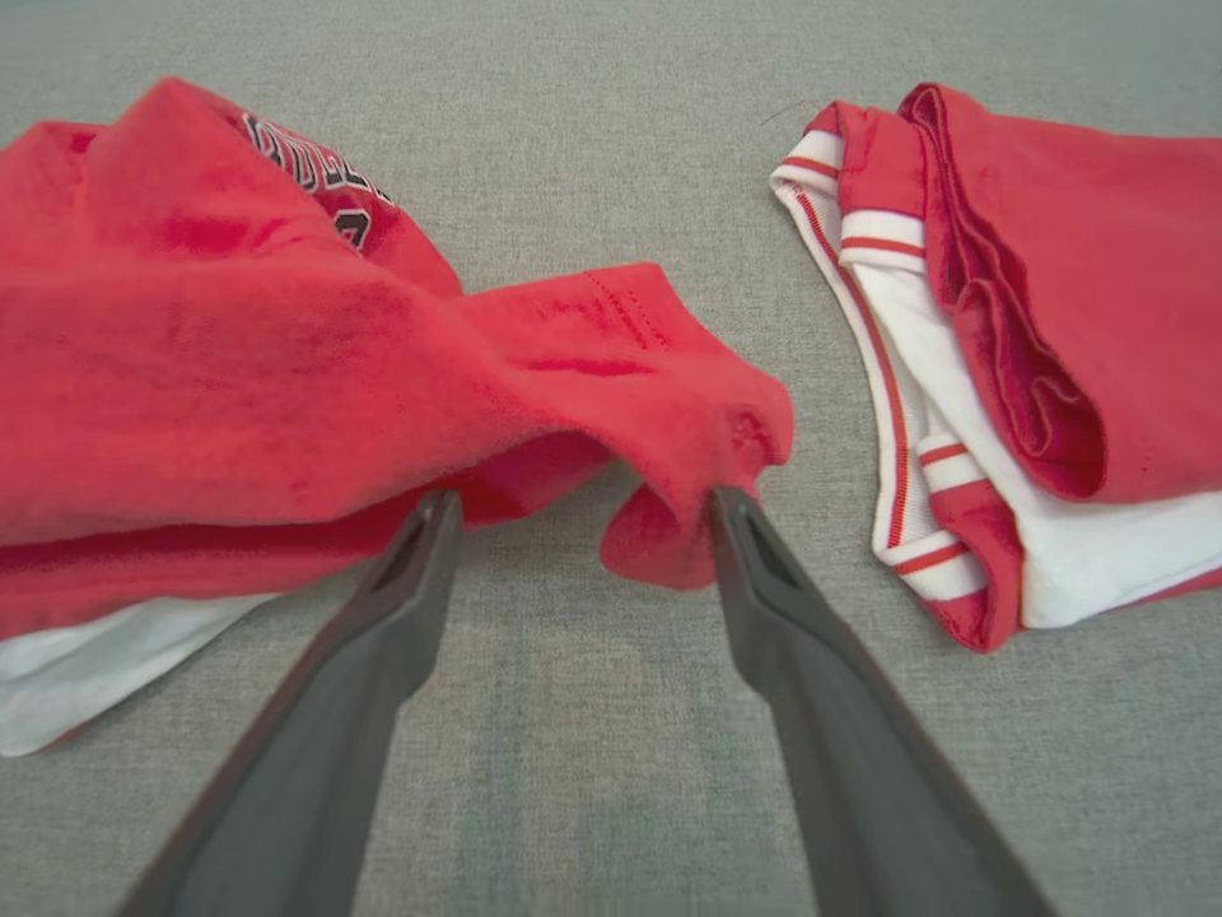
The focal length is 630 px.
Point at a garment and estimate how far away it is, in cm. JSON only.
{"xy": [133, 364], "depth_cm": 10.0}
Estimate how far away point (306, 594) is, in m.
0.170
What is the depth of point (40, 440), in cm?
10.0
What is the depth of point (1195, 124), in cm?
26.6
